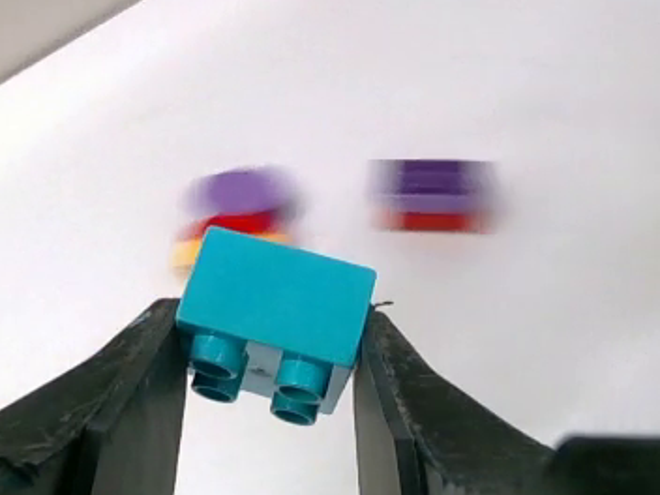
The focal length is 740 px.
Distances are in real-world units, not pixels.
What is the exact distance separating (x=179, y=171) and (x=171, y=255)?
0.080m

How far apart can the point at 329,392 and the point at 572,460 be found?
99 mm

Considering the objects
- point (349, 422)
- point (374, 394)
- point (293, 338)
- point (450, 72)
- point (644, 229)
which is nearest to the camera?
point (374, 394)

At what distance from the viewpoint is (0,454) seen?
0.072 metres

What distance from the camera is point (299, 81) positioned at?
61.5 cm

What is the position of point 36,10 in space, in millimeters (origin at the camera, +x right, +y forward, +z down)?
(-268, 657, -216)

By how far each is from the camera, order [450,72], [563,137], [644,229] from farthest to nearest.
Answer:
[450,72], [563,137], [644,229]

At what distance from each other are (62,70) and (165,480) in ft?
2.061

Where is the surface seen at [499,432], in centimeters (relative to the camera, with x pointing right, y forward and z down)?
(1.9, 8.5, 2.1)

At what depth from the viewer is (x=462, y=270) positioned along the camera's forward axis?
0.495 m

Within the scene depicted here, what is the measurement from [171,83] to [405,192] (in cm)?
26.5

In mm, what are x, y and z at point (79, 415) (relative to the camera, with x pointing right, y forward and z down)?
(-30, 87, 20)

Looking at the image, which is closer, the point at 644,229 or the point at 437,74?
the point at 644,229

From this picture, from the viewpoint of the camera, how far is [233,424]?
1.511ft

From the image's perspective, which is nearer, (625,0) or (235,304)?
(235,304)

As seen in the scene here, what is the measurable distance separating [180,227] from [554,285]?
269 millimetres

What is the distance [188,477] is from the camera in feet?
1.464

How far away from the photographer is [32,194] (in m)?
0.593

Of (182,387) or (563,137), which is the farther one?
(563,137)

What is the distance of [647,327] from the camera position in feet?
1.493

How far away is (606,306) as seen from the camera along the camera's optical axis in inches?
18.33

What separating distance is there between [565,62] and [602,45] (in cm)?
3.4

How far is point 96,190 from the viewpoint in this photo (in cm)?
58.5
